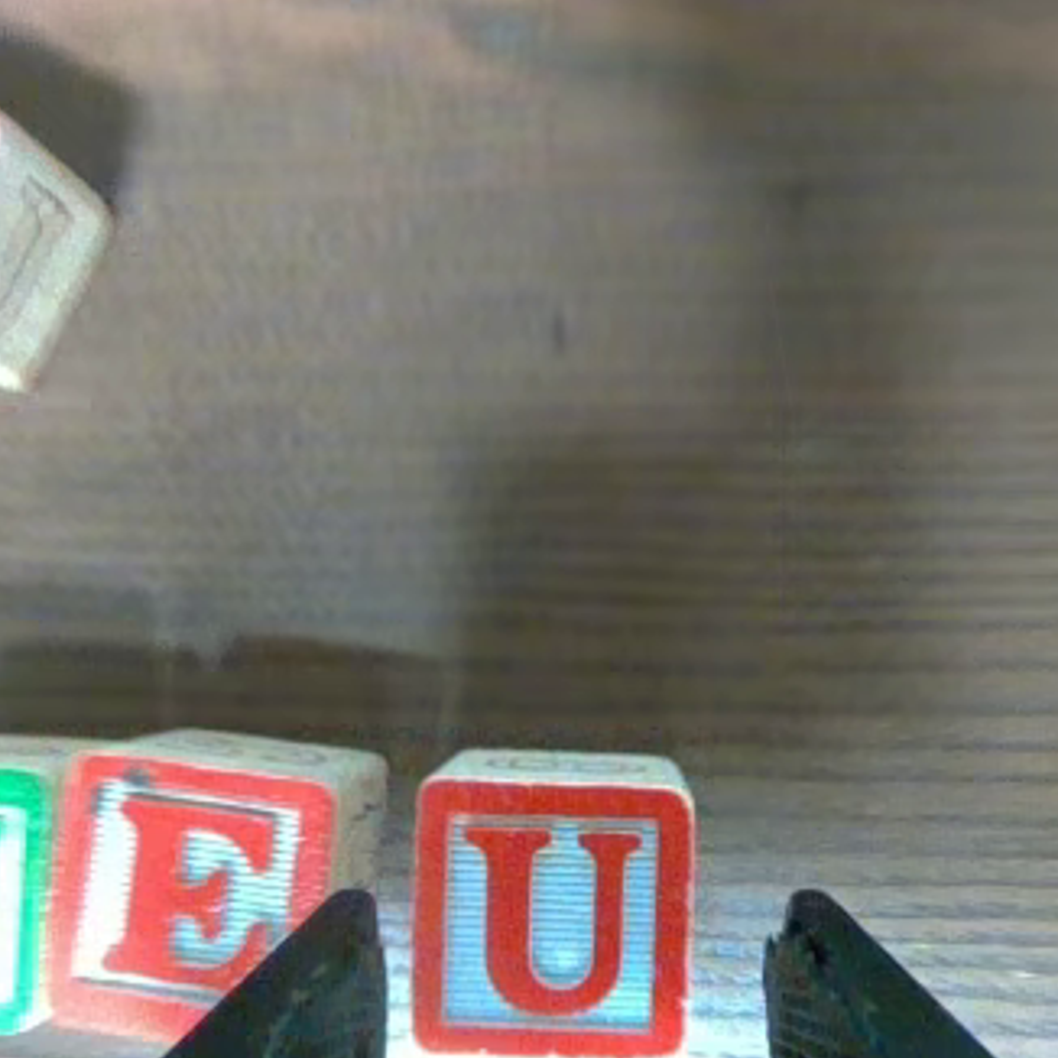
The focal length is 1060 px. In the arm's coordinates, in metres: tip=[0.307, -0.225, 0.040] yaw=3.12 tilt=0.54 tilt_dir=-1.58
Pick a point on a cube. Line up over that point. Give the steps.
Cube: at (553, 829)
Going straight down, the gripper lands at: (557, 912)
Offset right in the image ≈ -0.001 m
Offset up in the image ≈ 0.009 m
Image right, in the arm's axes = (cos(yaw), sin(yaw)) = (cos(3.12), sin(3.12)) = (-1.000, 0.022)
Image up, in the arm's axes = (-sin(yaw), cos(yaw)) = (-0.022, -1.000)
Move = offset right * image right + offset up * image up = -0.001 * (-1.000, 0.022) + 0.009 * (-0.022, -1.000) = (0.001, -0.009) m
New position = tip + move = (0.307, -0.225) + (0.001, -0.009) = (0.308, -0.234) m
Distance to move = sqrt(0.001^2 + (-0.009)^2) = 0.009 m
Lined up already (within 0.02 m)? 0.009 < 0.02, so yes
